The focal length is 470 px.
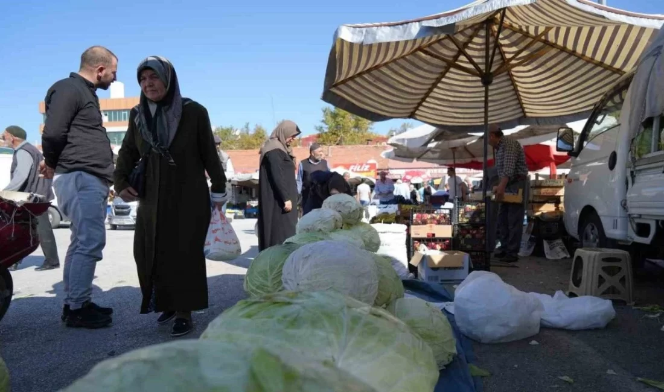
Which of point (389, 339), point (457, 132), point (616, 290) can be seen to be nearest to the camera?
point (389, 339)

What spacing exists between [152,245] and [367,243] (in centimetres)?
215

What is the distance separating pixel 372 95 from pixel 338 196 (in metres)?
2.80

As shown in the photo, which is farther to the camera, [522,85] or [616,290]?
[522,85]

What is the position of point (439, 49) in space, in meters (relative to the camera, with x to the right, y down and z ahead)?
(1.55, -2.11, 6.70)

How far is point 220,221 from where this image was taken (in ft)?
12.6

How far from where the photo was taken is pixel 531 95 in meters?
7.86

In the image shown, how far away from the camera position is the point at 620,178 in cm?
496

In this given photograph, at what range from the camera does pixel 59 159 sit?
12.2 feet

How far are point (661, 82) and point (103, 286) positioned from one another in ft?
20.4

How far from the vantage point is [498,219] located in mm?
7875

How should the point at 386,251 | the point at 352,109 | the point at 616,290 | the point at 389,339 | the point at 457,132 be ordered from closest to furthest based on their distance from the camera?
1. the point at 389,339
2. the point at 616,290
3. the point at 386,251
4. the point at 352,109
5. the point at 457,132

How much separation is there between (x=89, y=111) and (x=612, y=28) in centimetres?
604

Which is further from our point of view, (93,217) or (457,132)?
(457,132)

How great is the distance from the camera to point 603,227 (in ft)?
17.7

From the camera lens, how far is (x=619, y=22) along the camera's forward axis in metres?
4.49

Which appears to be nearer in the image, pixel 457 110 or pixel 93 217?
pixel 93 217

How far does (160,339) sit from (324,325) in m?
2.87

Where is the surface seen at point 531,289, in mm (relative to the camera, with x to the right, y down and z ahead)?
(2268, 1067, 5297)

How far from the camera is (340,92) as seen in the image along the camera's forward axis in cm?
680

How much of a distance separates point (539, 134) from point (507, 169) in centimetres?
676

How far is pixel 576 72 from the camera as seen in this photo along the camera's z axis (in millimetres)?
6938

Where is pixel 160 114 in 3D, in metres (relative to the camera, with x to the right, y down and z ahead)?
(-1.31, -0.62, 3.54)
